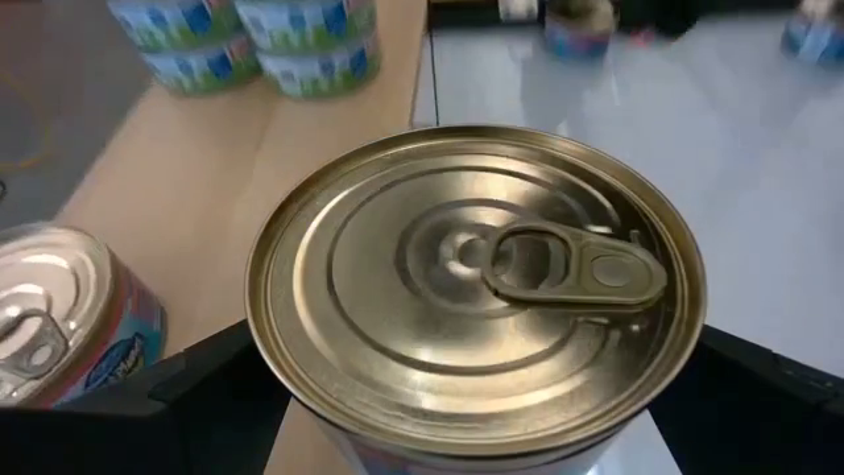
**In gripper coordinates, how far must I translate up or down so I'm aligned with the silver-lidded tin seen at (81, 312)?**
2.1 cm down

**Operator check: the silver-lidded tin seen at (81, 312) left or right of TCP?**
Left

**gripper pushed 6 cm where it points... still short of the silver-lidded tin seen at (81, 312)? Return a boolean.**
False

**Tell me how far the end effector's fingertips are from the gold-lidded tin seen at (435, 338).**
Around 3.5 cm

